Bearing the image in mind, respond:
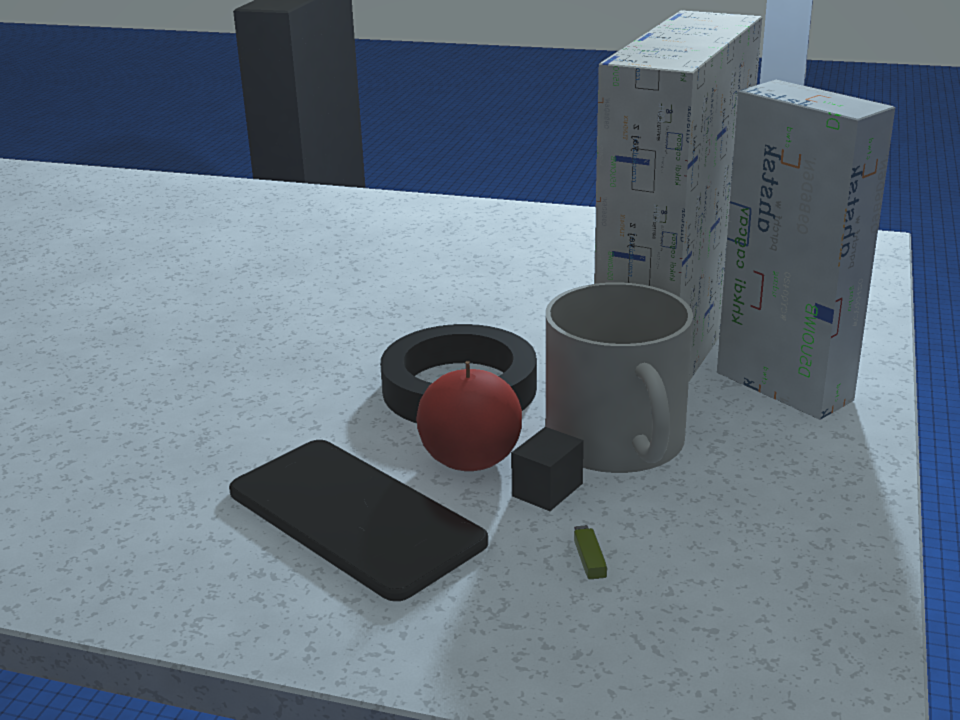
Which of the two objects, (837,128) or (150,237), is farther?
(150,237)

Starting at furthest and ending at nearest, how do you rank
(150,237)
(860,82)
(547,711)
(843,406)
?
(860,82) > (150,237) > (843,406) > (547,711)

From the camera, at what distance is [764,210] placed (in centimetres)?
77.0

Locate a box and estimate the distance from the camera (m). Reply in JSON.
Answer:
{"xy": [672, 159], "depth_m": 0.736}

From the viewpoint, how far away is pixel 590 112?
4.410 meters

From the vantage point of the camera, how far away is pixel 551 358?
2.418 ft

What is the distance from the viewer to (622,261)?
2.565ft

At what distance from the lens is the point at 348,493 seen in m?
0.714

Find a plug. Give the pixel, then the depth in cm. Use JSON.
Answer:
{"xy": [590, 552], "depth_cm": 65.8}

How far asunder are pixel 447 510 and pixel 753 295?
261mm

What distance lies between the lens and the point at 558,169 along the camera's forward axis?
3.858 m

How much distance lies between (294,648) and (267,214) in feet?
2.048

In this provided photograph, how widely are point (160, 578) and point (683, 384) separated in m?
0.327

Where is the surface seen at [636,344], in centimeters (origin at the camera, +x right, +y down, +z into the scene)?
(9.1, -0.9, 70.2)

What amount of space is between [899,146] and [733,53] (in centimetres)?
346.1

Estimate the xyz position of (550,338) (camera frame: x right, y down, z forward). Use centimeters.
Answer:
(4.3, -1.3, 73.2)

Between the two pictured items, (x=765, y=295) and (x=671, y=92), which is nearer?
(x=671, y=92)

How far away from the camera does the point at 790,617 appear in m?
0.619

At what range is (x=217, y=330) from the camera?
93.1 centimetres
